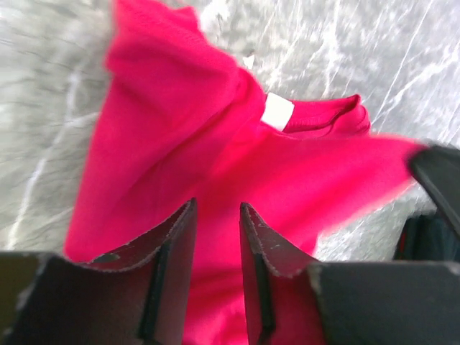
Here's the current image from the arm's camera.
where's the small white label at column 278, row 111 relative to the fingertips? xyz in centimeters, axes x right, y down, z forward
4.2, -6.4, 5.7
